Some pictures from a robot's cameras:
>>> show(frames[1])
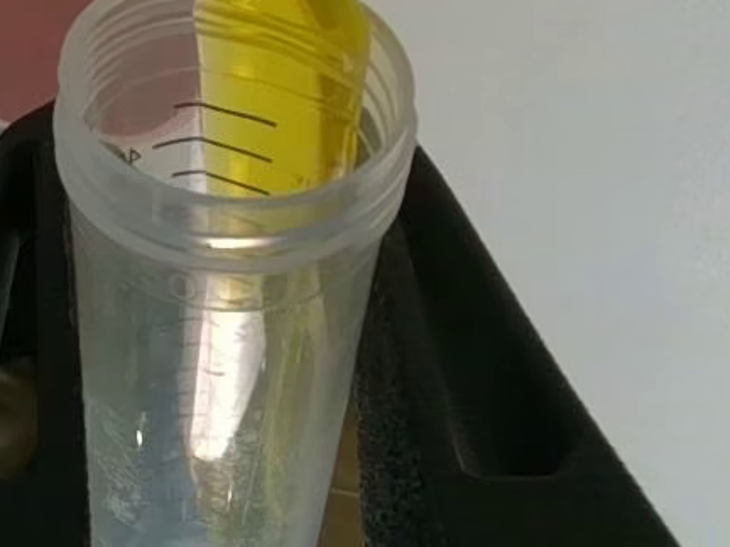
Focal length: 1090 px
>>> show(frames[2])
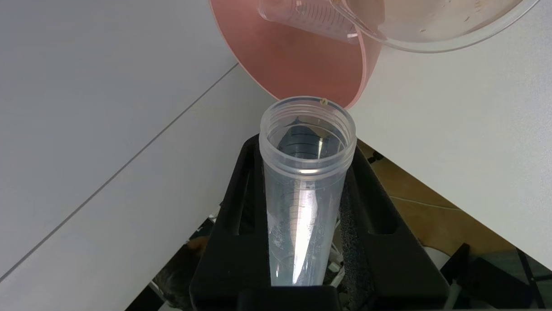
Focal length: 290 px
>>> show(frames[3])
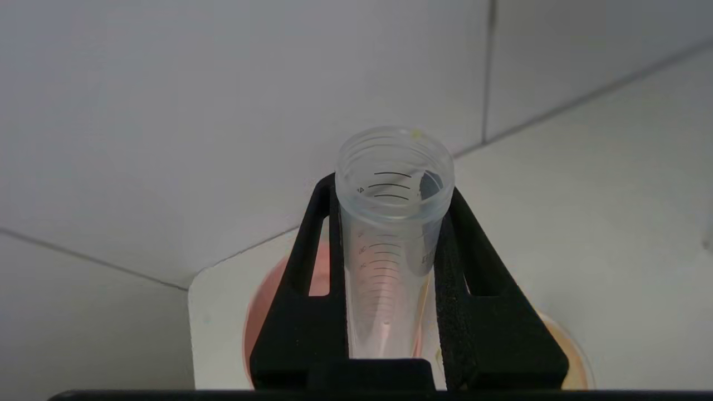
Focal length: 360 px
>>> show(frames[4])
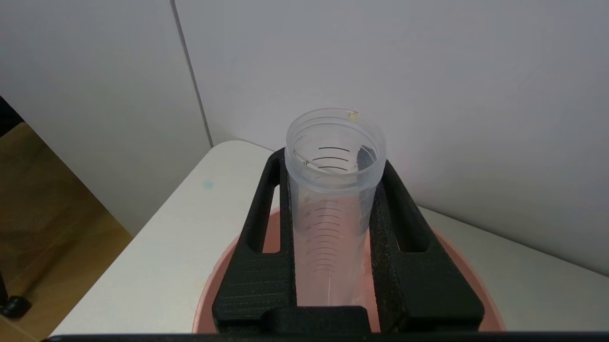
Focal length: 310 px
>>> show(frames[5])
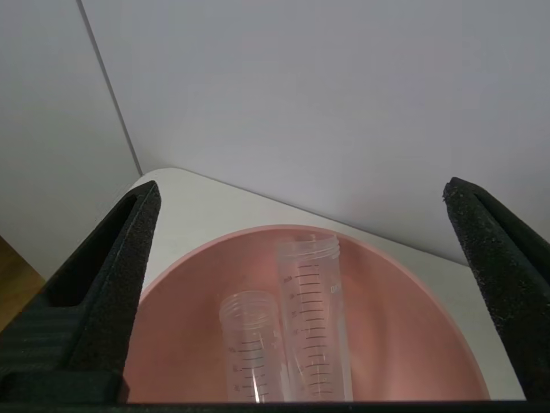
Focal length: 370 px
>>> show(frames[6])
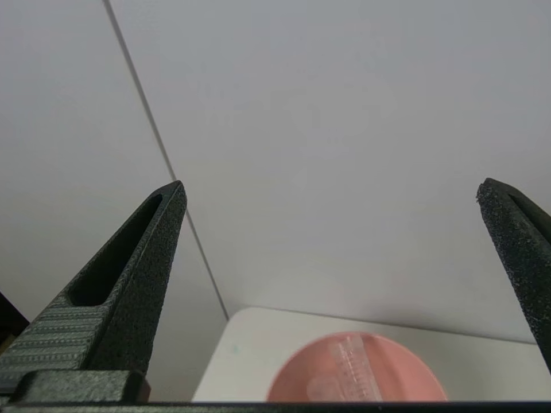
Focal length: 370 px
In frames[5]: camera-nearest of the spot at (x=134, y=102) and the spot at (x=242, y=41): The spot at (x=242, y=41)
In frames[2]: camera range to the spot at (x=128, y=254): 46cm
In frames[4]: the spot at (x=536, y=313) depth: 22cm
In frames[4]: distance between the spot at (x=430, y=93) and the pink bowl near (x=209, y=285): 17cm
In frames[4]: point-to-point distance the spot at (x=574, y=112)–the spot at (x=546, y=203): 8cm
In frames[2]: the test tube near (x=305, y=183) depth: 10cm
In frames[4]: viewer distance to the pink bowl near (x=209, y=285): 15cm
